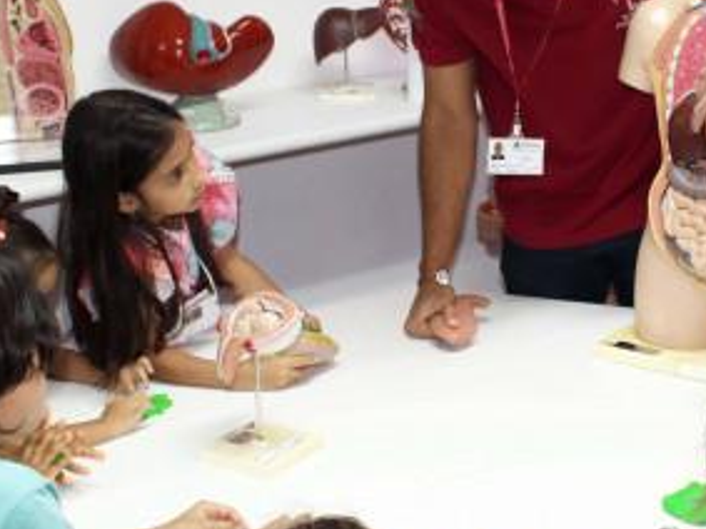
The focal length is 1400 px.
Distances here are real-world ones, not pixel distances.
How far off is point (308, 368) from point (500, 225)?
687mm

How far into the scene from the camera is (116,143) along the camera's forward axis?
2.26m

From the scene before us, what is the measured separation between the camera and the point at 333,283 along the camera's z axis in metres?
3.64

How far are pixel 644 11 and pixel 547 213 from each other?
0.59 meters

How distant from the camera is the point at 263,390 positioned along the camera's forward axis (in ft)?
7.39

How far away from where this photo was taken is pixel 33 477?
61.0 inches

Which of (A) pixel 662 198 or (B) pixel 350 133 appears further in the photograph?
(B) pixel 350 133

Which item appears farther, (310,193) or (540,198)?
(310,193)

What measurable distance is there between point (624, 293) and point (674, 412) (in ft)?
2.18

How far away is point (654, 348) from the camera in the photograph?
224 cm

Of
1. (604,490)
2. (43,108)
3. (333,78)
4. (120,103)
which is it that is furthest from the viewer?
(333,78)

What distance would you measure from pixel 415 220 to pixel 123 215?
1.60 metres

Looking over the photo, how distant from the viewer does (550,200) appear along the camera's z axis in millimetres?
2558

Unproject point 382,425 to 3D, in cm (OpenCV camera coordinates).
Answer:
(5, 24, 209)

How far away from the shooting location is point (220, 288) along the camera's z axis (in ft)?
8.48

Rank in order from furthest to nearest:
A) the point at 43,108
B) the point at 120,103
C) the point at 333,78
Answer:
1. the point at 333,78
2. the point at 43,108
3. the point at 120,103

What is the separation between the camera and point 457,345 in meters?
2.37

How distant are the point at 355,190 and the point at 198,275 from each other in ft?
3.99

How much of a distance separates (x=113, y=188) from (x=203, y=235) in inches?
9.6

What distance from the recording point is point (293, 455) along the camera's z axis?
201 centimetres

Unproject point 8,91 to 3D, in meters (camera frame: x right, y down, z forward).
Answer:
(-0.63, -0.32, 2.68)

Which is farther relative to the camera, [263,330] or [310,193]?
[310,193]

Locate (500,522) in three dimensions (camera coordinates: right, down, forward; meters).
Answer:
(0.19, 0.33, 1.78)
